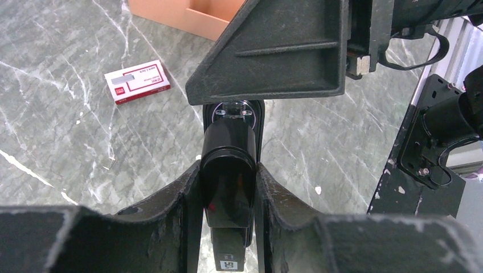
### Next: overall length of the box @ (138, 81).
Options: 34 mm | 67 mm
67 mm

